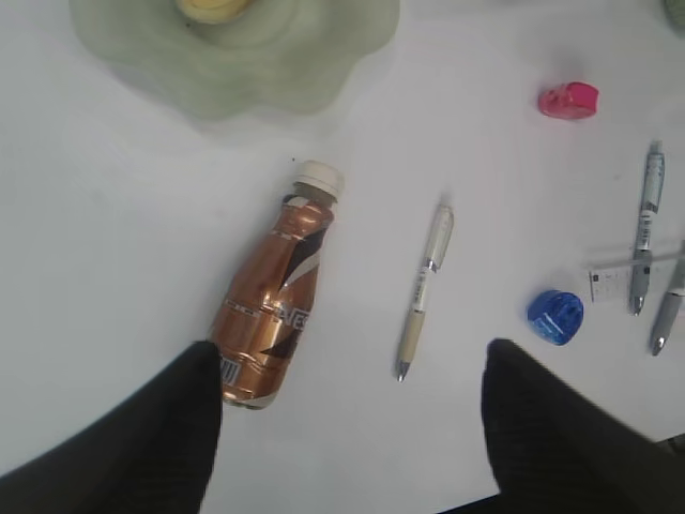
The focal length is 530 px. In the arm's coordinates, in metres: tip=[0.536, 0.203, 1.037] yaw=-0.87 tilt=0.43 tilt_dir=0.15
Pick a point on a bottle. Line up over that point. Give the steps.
Bottle: pixel (262, 316)
Where the gripper would land: (267, 288)
Offset right in the image ≈ -0.003 m
Offset up in the image ≈ -0.017 m
Image right, in the arm's axes = (cos(yaw), sin(yaw)) = (cos(-0.87), sin(-0.87)) = (0.645, -0.764)
Image up, in the arm's axes = (-sin(yaw), cos(yaw)) = (0.764, 0.645)
Move = offset right × image right + offset up × image up = -0.003 × (0.645, -0.764) + (-0.017) × (0.764, 0.645) = (-0.015, -0.009) m
Target = tip + move = (0.536, 0.203) + (-0.015, -0.009) = (0.521, 0.194) m
Distance to move = √((-0.015)² + (-0.009)²) = 0.017 m
Lined up before moving (within 0.02 m)? 0.017 < 0.02, so yes
